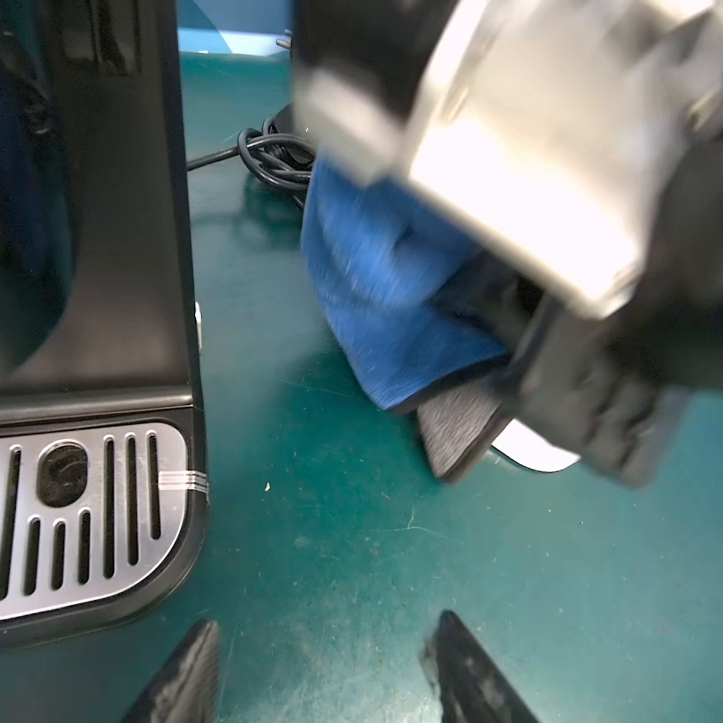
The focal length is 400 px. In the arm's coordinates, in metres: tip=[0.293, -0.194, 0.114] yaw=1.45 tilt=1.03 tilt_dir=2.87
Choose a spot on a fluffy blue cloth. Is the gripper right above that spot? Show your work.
Fluffy blue cloth: at (379, 282)
Going straight down, the gripper lands at: (269, 614)
Offset right in the picture ≈ 0.017 m
Offset up in the picture ≈ 0.090 m
Picture right, in the arm's axes = (cos(yaw), sin(yaw)) = (cos(1.45), sin(1.45)) = (0.121, 0.993)
Picture up, in the arm's axes = (-sin(yaw), cos(yaw)) = (-0.993, 0.121)
Move = offset right × picture right + offset up × picture up = 0.017 × (0.121, 0.993) + 0.090 × (-0.993, 0.121) = (-0.087, 0.028) m
New position = tip + move = (0.293, -0.194) + (-0.087, 0.028) = (0.206, -0.166) m
Length of the move = √((-0.087)² + 0.028²) = 0.091 m
Lined up (within 0.02 m)? 0.091 ≥ 0.02, so no
